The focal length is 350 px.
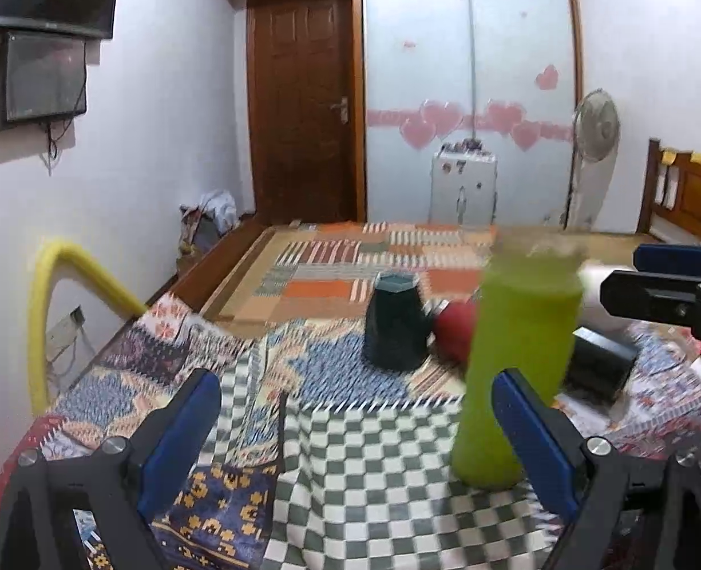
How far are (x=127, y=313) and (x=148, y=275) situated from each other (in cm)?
27.7

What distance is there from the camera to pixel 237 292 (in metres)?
0.937

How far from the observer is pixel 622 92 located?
4.400ft

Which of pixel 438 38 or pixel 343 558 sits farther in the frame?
pixel 438 38

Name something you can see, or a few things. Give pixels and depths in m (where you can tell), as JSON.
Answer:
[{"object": "checkered cloth", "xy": [374, 484], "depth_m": 0.228}, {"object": "yellow tube", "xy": [39, 306]}, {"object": "dark green cup", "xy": [395, 321], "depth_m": 0.342}]

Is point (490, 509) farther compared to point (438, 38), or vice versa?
point (438, 38)

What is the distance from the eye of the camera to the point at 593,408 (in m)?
0.263

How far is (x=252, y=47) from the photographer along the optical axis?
2.283m

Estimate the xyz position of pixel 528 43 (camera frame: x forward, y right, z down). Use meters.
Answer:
(1.662, 1.151, -1.559)

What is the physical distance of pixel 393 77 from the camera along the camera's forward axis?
6.199ft

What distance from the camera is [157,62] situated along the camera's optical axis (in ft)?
4.363

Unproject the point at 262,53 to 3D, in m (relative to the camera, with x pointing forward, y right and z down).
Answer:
(2.308, -0.716, -1.841)

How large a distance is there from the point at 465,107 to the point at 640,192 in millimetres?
1189

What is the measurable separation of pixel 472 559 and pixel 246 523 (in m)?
0.148

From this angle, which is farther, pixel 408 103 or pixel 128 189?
pixel 408 103

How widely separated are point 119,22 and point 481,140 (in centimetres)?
213.9

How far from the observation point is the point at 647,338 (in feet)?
1.131

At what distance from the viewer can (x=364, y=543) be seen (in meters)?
0.181
